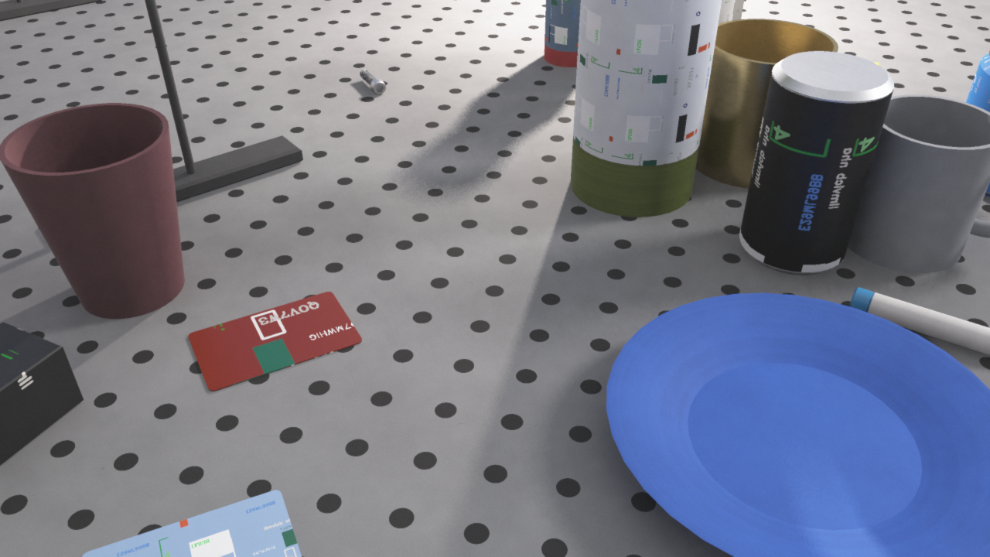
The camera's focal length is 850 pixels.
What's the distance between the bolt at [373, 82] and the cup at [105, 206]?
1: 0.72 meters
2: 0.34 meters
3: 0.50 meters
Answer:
2: 0.34 meters
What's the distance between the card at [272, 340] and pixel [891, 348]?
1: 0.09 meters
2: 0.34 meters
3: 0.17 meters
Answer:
2: 0.34 meters
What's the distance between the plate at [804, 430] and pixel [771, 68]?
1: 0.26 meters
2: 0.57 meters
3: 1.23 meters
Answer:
1: 0.26 meters
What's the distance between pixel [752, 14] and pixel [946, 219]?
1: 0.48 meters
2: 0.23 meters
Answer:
1: 0.48 meters
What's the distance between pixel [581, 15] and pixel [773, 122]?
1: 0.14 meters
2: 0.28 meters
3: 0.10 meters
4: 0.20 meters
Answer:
1: 0.14 meters
